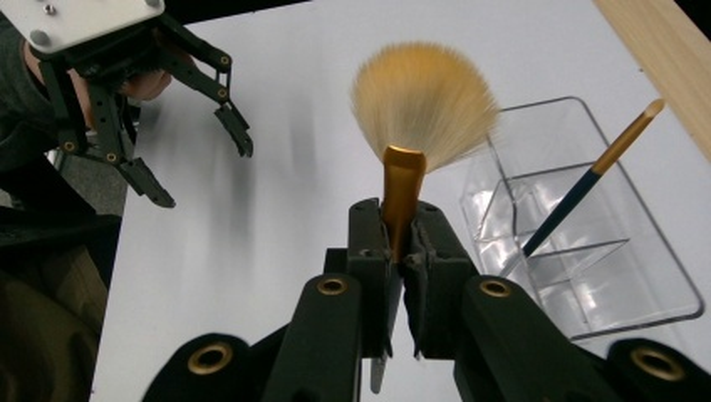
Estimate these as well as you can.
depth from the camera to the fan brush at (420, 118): 3.3 inches
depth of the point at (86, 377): 14.4 inches
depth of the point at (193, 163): 14.0 inches
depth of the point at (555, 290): 10.2 inches
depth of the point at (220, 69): 10.3 inches
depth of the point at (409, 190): 3.5 inches
